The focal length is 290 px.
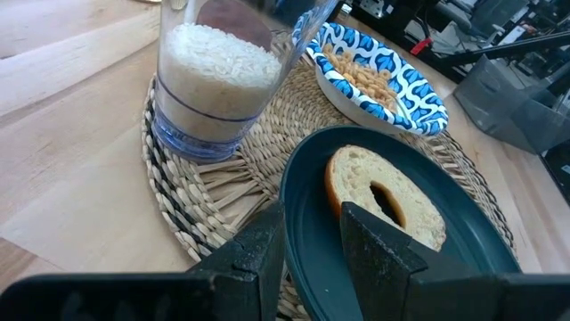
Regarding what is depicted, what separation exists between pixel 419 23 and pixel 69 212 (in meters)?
0.659

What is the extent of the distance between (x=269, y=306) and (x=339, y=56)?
333 millimetres

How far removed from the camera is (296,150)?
185 millimetres

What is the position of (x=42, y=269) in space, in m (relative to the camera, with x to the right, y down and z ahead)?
(-0.107, 0.046, 0.124)

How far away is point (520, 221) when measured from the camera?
0.348 meters

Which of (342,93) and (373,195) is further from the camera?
(342,93)

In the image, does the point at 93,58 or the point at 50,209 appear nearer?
the point at 50,209

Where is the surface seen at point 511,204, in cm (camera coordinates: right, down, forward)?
(28.7, 5.3, 36.6)

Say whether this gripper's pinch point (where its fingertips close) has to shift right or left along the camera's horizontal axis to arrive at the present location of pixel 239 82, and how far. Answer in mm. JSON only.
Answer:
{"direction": "left", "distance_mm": 35}

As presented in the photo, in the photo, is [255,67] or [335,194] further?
[335,194]

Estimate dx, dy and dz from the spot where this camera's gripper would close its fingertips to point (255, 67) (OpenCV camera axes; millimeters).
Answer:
(-27, -70, 42)

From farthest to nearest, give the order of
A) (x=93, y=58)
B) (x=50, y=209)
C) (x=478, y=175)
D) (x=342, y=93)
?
1. (x=478, y=175)
2. (x=342, y=93)
3. (x=93, y=58)
4. (x=50, y=209)

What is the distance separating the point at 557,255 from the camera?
0.332 metres

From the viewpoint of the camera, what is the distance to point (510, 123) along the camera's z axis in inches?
18.97

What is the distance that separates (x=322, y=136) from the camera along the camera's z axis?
0.714ft

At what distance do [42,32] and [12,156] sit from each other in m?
0.116

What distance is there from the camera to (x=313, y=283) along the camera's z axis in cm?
15.5

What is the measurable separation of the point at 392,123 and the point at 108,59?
0.238 meters

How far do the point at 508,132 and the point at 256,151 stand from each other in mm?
493

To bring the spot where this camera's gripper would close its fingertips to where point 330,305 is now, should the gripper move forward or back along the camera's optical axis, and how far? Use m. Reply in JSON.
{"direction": "forward", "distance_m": 0.041}

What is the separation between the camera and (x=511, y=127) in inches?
19.23

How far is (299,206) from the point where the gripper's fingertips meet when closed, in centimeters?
7.6

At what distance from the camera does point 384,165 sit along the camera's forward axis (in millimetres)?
236

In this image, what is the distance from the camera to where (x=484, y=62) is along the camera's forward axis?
1.638 feet

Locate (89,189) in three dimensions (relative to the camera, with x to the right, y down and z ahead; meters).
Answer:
(-0.107, 0.014, 0.154)

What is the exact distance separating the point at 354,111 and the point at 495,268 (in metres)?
0.170

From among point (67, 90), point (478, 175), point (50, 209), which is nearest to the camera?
point (50, 209)
